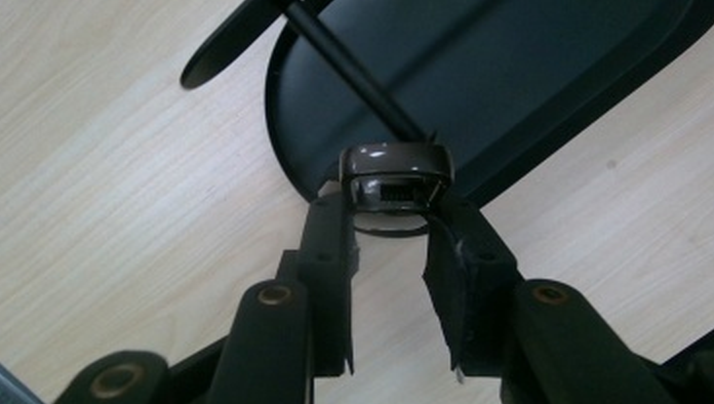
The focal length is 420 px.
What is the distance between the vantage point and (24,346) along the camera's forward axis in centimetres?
28.1

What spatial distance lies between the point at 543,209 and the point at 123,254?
27.7 centimetres

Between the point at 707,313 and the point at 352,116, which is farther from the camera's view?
the point at 707,313

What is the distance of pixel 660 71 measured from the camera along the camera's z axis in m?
0.268

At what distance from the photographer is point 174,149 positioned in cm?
26.0

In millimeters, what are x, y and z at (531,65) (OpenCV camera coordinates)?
(107, -84, 261)

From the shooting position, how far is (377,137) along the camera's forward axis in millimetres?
265

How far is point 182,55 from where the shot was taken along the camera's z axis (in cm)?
25.0

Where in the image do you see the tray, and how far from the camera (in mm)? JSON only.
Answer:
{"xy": [297, 176], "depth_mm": 267}

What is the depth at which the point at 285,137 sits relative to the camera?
262 mm

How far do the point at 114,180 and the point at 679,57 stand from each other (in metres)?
0.364

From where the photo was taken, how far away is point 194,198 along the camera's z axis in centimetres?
26.6

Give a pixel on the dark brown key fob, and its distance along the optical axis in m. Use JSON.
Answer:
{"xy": [395, 168], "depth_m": 0.093}

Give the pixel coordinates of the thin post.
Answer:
(356,71)

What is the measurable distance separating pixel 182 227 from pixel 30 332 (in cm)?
13.0

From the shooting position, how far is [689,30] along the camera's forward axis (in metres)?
0.259

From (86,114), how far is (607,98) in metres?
0.322

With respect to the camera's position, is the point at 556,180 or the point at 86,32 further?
the point at 556,180

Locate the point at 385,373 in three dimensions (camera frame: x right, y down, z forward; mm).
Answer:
(20, 122, 301)
